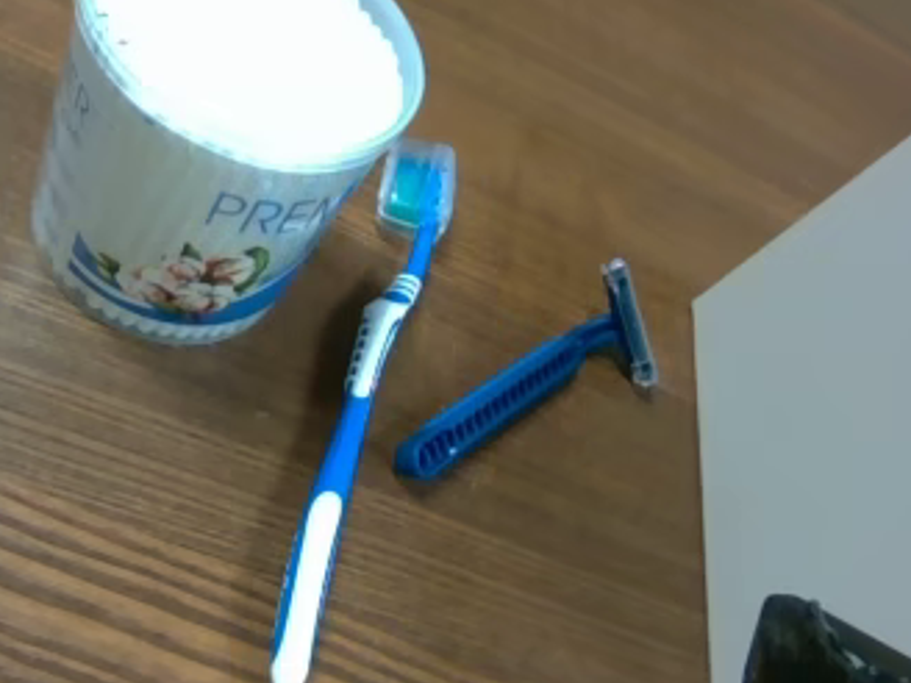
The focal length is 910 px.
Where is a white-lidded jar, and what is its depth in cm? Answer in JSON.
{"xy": [181, 217], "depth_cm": 19.8}
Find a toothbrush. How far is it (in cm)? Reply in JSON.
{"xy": [415, 204], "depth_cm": 29.9}
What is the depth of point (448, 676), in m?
0.222
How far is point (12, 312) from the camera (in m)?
0.228
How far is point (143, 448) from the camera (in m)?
0.222
